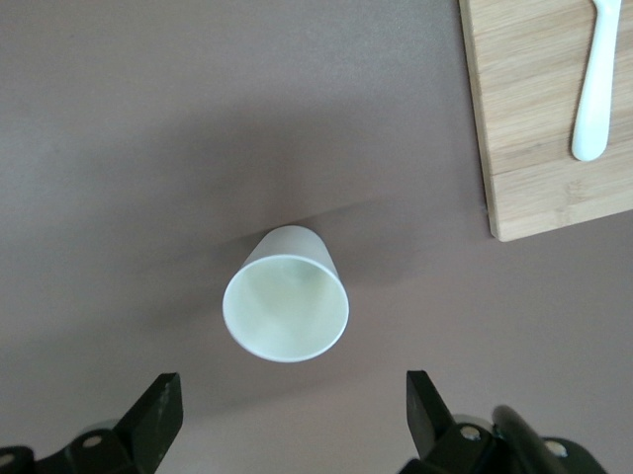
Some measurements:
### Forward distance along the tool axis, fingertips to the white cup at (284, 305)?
Roughly 12.6 centimeters.

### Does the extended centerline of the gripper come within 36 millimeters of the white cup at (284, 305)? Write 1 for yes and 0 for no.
1

